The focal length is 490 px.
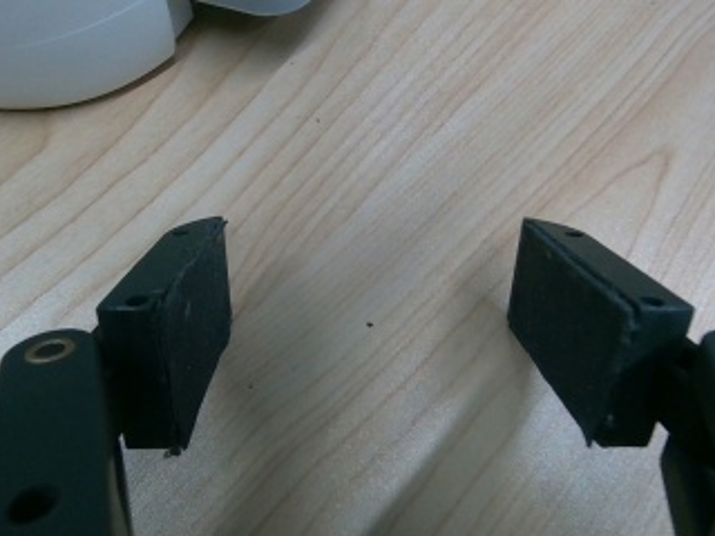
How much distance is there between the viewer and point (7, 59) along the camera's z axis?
10.8cm

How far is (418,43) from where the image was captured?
143mm

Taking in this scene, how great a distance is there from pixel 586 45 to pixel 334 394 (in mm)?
127

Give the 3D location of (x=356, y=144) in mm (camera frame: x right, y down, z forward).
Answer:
(0, -32, 125)

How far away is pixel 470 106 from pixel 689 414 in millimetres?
94

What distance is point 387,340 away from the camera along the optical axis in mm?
103

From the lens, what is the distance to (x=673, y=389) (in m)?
0.068

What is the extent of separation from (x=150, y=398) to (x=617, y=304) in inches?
2.63

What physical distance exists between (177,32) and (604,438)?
0.447ft

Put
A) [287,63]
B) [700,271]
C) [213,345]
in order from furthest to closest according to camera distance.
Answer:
[287,63] → [700,271] → [213,345]

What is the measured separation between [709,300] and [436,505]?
77mm

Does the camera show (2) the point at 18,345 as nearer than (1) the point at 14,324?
Yes

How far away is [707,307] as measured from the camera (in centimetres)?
11.0

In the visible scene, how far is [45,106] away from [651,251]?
15.5 centimetres

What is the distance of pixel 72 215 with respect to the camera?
4.42 inches

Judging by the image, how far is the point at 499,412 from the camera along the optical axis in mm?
97

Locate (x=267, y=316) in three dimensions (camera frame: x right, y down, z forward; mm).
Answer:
(-20, 10, 104)

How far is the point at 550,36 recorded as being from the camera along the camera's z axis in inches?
5.78

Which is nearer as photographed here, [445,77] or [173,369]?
[173,369]

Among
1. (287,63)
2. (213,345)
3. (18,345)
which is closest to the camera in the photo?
(18,345)

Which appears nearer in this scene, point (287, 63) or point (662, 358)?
point (662, 358)

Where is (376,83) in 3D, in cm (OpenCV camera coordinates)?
(0.5, -5.1, 13.5)

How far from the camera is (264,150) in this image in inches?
4.84
